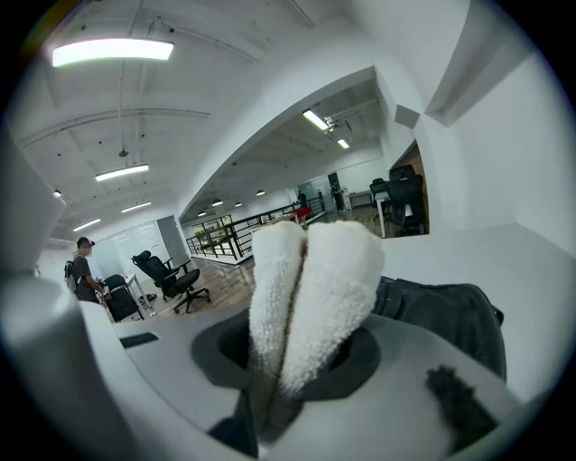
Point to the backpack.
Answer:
(450,311)

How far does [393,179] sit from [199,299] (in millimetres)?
3427

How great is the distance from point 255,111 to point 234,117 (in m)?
0.545

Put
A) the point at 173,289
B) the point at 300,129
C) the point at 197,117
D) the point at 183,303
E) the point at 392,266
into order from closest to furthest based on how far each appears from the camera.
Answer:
the point at 392,266 → the point at 173,289 → the point at 183,303 → the point at 197,117 → the point at 300,129

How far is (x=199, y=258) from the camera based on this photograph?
17.340ft

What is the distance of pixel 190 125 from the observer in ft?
7.478

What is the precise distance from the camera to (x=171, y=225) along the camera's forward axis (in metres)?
5.120

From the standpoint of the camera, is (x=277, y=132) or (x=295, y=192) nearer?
(x=277, y=132)

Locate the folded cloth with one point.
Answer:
(311, 287)

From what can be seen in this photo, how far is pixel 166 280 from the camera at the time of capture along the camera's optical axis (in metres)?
1.476

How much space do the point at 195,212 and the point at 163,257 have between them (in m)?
2.453

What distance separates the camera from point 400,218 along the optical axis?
1541 millimetres

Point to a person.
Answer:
[84,270]

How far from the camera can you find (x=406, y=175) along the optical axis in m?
1.295

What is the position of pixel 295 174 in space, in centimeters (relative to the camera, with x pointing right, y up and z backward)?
(32.0, 238.7, -551.3)

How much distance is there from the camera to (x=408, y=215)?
1.457 meters

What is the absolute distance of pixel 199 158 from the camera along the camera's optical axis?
285.0 centimetres

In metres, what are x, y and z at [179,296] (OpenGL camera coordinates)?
(-2.193, -1.325, -2.156)

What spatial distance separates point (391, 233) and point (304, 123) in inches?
151.59

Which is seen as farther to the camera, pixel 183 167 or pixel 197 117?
pixel 183 167
